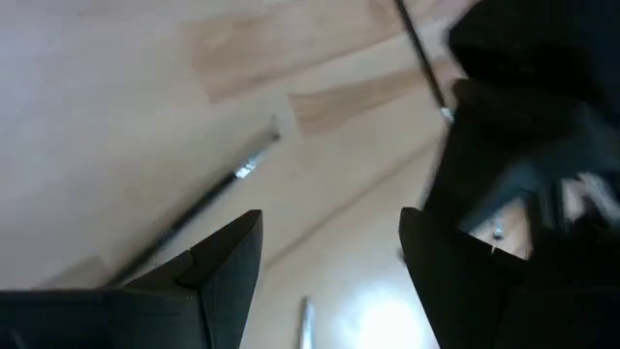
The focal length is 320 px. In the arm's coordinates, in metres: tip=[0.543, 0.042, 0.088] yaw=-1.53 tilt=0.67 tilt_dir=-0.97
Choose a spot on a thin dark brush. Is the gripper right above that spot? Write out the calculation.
Thin dark brush: at (189, 217)
Going straight down, the gripper lands at: (240, 201)
Offset right in the picture ≈ -0.028 m
Offset up in the picture ≈ -0.007 m
Picture right, in the arm's axes = (cos(yaw), sin(yaw)) = (cos(-1.53), sin(-1.53)) = (0.041, -0.999)
Picture up, in the arm's axes = (-sin(yaw), cos(yaw)) = (0.999, 0.041)
Move = offset right × picture right + offset up × picture up = -0.028 × (0.041, -0.999) + (-0.007) × (0.999, 0.041) = (-0.008, 0.028) m
Goal = tip + move = (0.543, 0.042) + (-0.008, 0.028) = (0.535, 0.070) m
Distance to move = √((-0.008)² + 0.028²) = 0.029 m
Lined up (within 0.02 m)? 0.029 ≥ 0.02, so no
